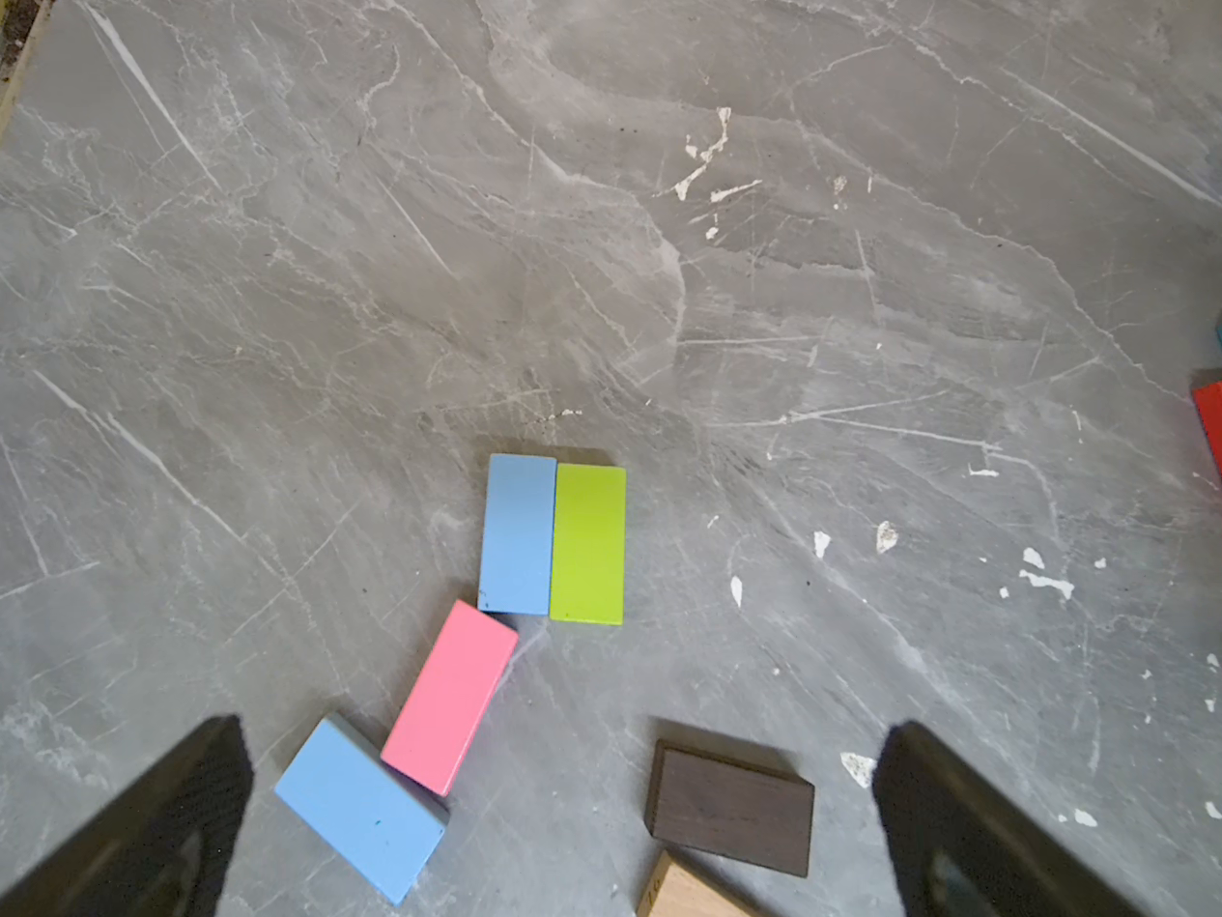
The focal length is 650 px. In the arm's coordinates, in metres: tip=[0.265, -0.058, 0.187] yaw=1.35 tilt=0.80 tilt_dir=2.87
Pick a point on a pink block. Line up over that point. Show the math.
Pink block: pixel (470, 655)
Going straight down, the gripper lands at: (527, 670)
Offset right in the picture ≈ -0.022 m
Offset up in the picture ≈ 0.006 m
Picture right, in the arm's axes = (cos(yaw), sin(yaw)) = (cos(1.35), sin(1.35)) = (0.219, 0.976)
Picture up, in the arm's axes = (-sin(yaw), cos(yaw)) = (-0.976, 0.219)
Move = offset right × picture right + offset up × picture up = -0.022 × (0.219, 0.976) + 0.006 × (-0.976, 0.219) = (-0.011, -0.020) m
Target = tip + move = (0.265, -0.058) + (-0.011, -0.020) = (0.254, -0.078) m
Length of the move = √((-0.011)² + (-0.020)²) = 0.023 m
Already lined up (within 0.02 m)? 0.023 ≥ 0.02, so no
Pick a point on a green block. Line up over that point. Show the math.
Green block: pixel (592, 490)
Going straight down, the gripper lands at: (527, 670)
Offset right in the picture ≈ 0.027 m
Offset up in the picture ≈ 0.067 m
Picture right, in the arm's axes = (cos(yaw), sin(yaw)) = (cos(1.35), sin(1.35)) = (0.219, 0.976)
Picture up, in the arm's axes = (-sin(yaw), cos(yaw)) = (-0.976, 0.219)
Move = offset right × picture right + offset up × picture up = 0.027 × (0.219, 0.976) + 0.067 × (-0.976, 0.219) = (-0.059, 0.041) m
Target = tip + move = (0.265, -0.058) + (-0.059, 0.041) = (0.206, -0.017) m
Length of the move = √((-0.059)² + 0.041²) = 0.072 m
Already lined up (within 0.02 m)? 0.072 ≥ 0.02, so no
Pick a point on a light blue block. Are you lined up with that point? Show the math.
Light blue block: pixel (361, 804)
Going straight down, the gripper lands at: (527, 670)
Offset right in the picture ≈ -0.060 m
Offset up in the picture ≈ -0.042 m
Picture right, in the arm's axes = (cos(yaw), sin(yaw)) = (cos(1.35), sin(1.35)) = (0.219, 0.976)
Picture up, in the arm's axes = (-sin(yaw), cos(yaw)) = (-0.976, 0.219)
Move = offset right × picture right + offset up × picture up = -0.060 × (0.219, 0.976) + (-0.042) × (-0.976, 0.219) = (0.028, -0.068) m
Target = tip + move = (0.265, -0.058) + (0.028, -0.068) = (0.293, -0.126) m
Length of the move = √(0.028² + (-0.068)²) = 0.074 m
Lined up (within 0.02 m)? 0.074 ≥ 0.02, so no
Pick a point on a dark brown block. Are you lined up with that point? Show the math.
Dark brown block: pixel (722, 808)
Going straight down, the gripper lands at: (527, 670)
Offset right in the picture ≈ 0.074 m
Offset up in the picture ≈ -0.045 m
Picture right, in the arm's axes = (cos(yaw), sin(yaw)) = (cos(1.35), sin(1.35)) = (0.219, 0.976)
Picture up, in the arm's axes = (-sin(yaw), cos(yaw)) = (-0.976, 0.219)
Move = offset right × picture right + offset up × picture up = 0.074 × (0.219, 0.976) + (-0.045) × (-0.976, 0.219) = (0.060, 0.062) m
Target = tip + move = (0.265, -0.058) + (0.060, 0.062) = (0.325, 0.004) m
Length of the move = √(0.060² + 0.062²) = 0.086 m
Lined up (within 0.02 m)? 0.086 ≥ 0.02, so no
